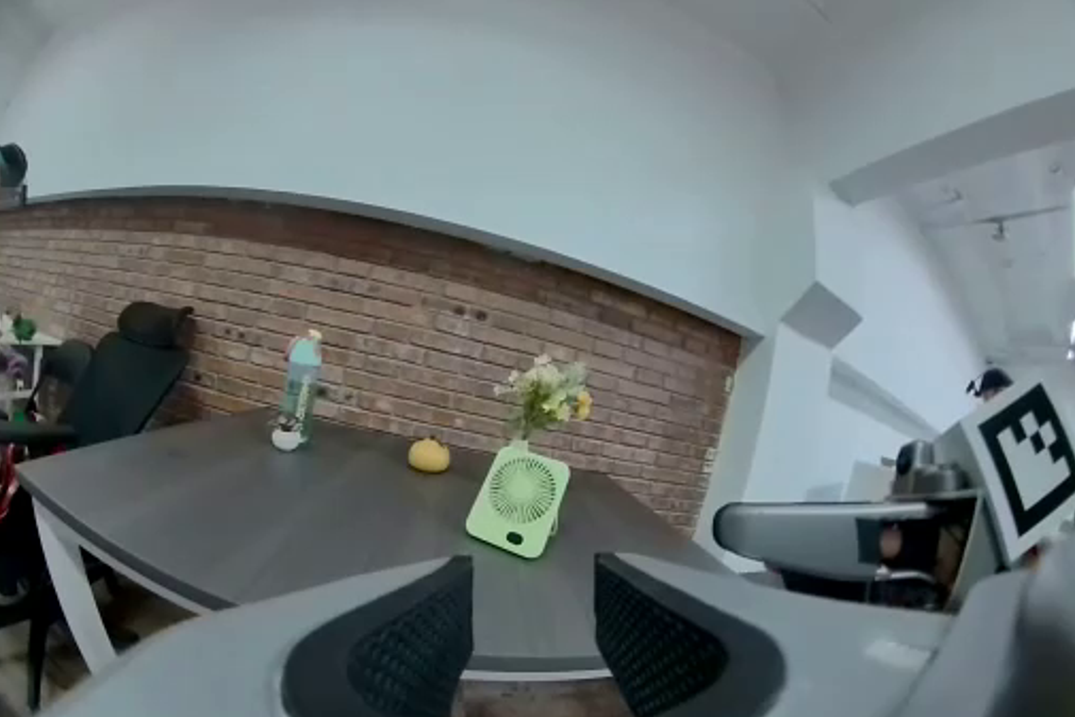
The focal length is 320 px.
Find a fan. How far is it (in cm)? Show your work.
Location: (516, 507)
Edge pixels: (482, 485), (556, 515)
Size in the image = √((556 − 482)² + (515 − 485)²) = 80 px
Actual size ≈ 13.3 cm
Depth = focal length × actual size / size in the image = 320 × 13.3 / 80 = 53.2 cm
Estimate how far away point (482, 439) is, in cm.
106.4
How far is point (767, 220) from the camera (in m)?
1.126
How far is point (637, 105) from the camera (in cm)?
95.0
